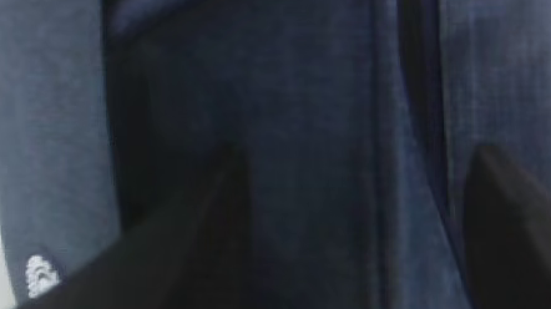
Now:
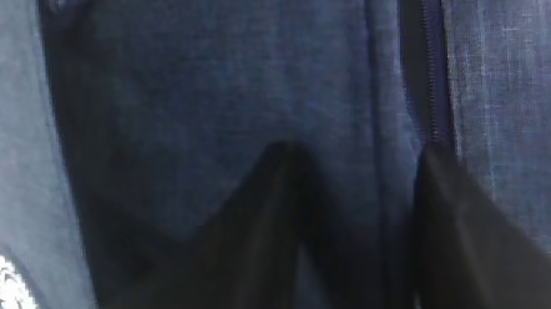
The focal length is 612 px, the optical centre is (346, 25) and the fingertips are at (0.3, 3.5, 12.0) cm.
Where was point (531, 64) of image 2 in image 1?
[514, 100]
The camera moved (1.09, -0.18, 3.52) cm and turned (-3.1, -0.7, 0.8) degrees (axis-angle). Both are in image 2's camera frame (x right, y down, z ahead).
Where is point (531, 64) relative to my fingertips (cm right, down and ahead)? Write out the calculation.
Same point in image 1: (514, 100)
Lens distortion: small
Without the rotation = (514, 100) rotated by (3.1, 0.7, -0.8) degrees = (522, 64)
Parallax in x = 522 - 531 = -9 px, too small to triangulate
Depth by eye ≈ 11.6 cm
Right of the camera = (x - centre x) * depth / focal length = (531 - 346) * 11.6 / 612 = 3.5 cm
Down from the camera = (y - centre y) * depth / focal length = (64 - 25) * 11.6 / 612 = 0.7 cm
From the fingertips = (right, down, depth) - fingertips = (3.5, 0.7, 11.6) - (0.3, 3.5, 12.0) = (3.2, -2.8, -0.4) cm
Between the fingers? no
